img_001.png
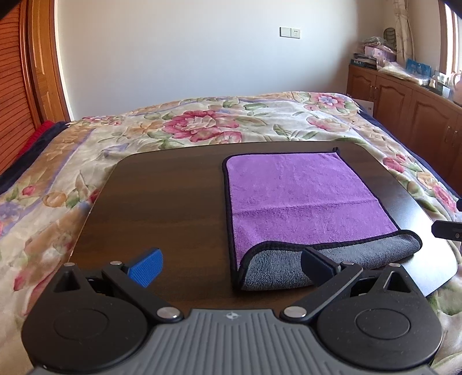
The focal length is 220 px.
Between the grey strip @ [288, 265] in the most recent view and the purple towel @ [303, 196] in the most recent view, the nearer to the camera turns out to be the grey strip.
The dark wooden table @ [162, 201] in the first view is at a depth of 0.365m.
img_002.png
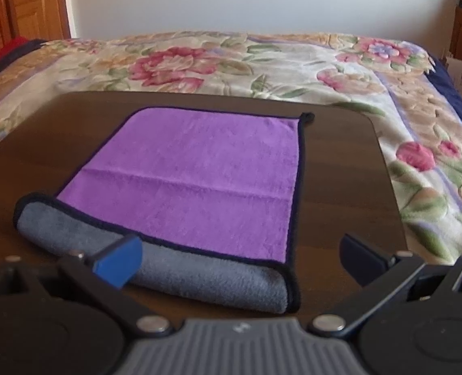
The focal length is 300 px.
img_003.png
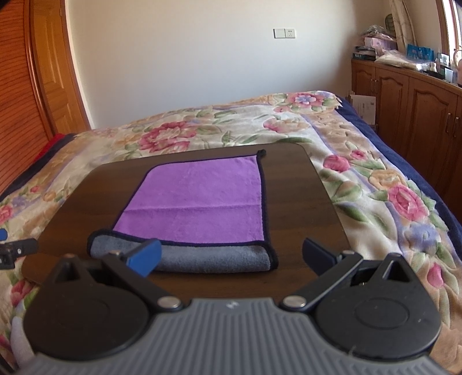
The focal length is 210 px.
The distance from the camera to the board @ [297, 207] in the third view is 0.363m.
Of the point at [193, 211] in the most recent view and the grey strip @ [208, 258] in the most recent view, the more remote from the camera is the point at [193, 211] in the most recent view.
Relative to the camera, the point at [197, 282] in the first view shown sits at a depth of 0.246m.
